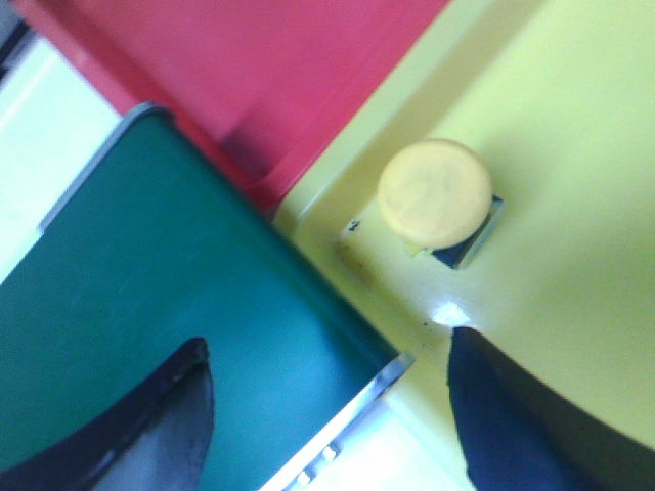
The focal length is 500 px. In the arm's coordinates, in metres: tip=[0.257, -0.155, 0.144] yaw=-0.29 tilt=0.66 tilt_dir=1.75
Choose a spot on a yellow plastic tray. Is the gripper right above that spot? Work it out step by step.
Yellow plastic tray: at (542, 84)
Where the gripper would land: (399, 362)
Offset right in the image: about 0.061 m
Offset up in the image: about 0.122 m
Image right, in the arm's axes = (cos(yaw), sin(yaw)) = (cos(-0.29), sin(-0.29)) = (0.958, -0.286)
Image up, in the arm's axes = (-sin(yaw), cos(yaw)) = (0.286, 0.958)
Move = offset right * image right + offset up * image up = 0.061 * (0.958, -0.286) + 0.122 * (0.286, 0.958) = (0.093, 0.099) m
Goal = tip + move = (0.257, -0.155) + (0.093, 0.099) = (0.350, -0.056) m
Length of the move = sqrt(0.093^2 + 0.099^2) = 0.136 m
Lined up (within 0.02 m)? 0.136 >= 0.02, so no
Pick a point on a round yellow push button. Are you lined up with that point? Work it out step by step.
Round yellow push button: at (435, 183)
Where the gripper would land: (399, 362)
Offset right in the image: about 0.019 m
Offset up in the image: about 0.058 m
Image right, in the arm's axes = (cos(yaw), sin(yaw)) = (cos(-0.29), sin(-0.29)) = (0.958, -0.286)
Image up, in the arm's axes = (-sin(yaw), cos(yaw)) = (0.286, 0.958)
Move = offset right * image right + offset up * image up = 0.019 * (0.958, -0.286) + 0.058 * (0.286, 0.958) = (0.035, 0.050) m
Goal = tip + move = (0.257, -0.155) + (0.035, 0.050) = (0.292, -0.105) m
Length of the move = sqrt(0.035^2 + 0.050^2) = 0.061 m
Lined up (within 0.02 m)? 0.061 >= 0.02, so no
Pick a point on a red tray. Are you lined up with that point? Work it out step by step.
Red tray: at (262, 79)
Where the gripper would land: (399, 362)
Offset right in the image: about -0.081 m
Offset up in the image: about 0.154 m
Image right, in the arm's axes = (cos(yaw), sin(yaw)) = (cos(-0.29), sin(-0.29)) = (0.958, -0.286)
Image up, in the arm's axes = (-sin(yaw), cos(yaw)) = (0.286, 0.958)
Move = offset right * image right + offset up * image up = -0.081 * (0.958, -0.286) + 0.154 * (0.286, 0.958) = (-0.034, 0.171) m
Goal = tip + move = (0.257, -0.155) + (-0.034, 0.171) = (0.223, 0.016) m
Length of the move = sqrt((-0.034)^2 + 0.171^2) = 0.174 m
Lined up (within 0.02 m)? 0.174 >= 0.02, so no
